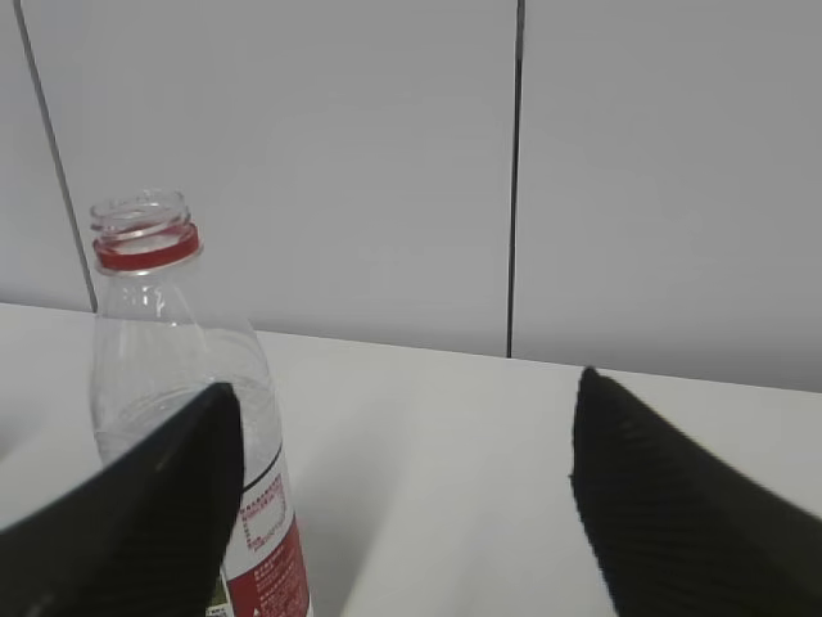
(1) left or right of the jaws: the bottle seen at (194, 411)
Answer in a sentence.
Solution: Compared with the jaws, the bottle seen at (194, 411) is off to the left.
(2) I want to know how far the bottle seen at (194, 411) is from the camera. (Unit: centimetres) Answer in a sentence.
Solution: From the lens, the bottle seen at (194, 411) is about 10.3 centimeters away.
